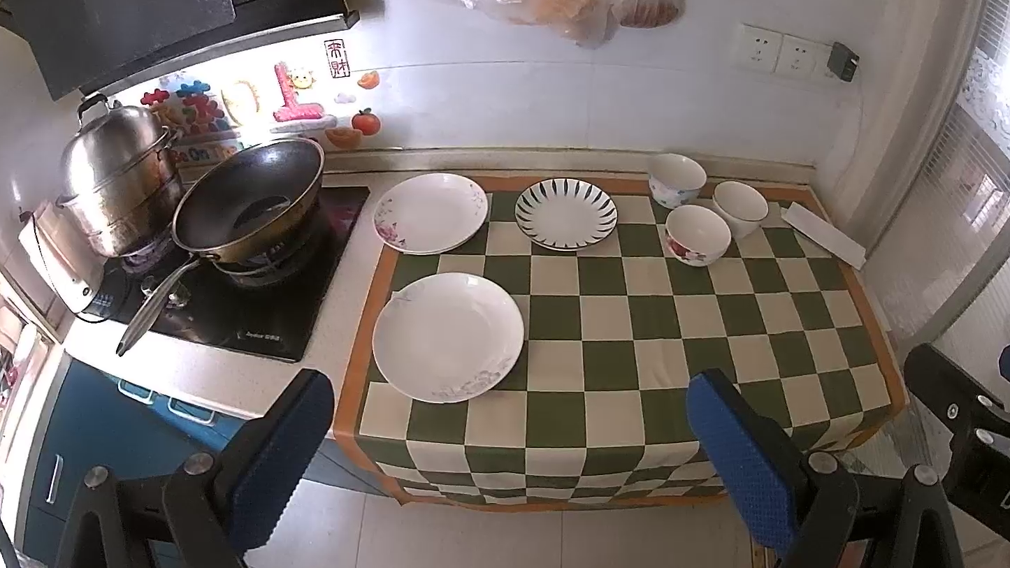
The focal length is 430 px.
Is the measured width of the plain white plate at (x=449, y=333) below 15 cm? Reply YES or NO. -> NO
Toward which side of the frame must the plain white plate at (x=449, y=333) be moved to get to the pan at (x=247, y=204)? Say left or right. -> Left
If the plain white plate at (x=449, y=333) were slid to the pan at (x=247, y=204), which way would it move in the image, down or up? -> Up
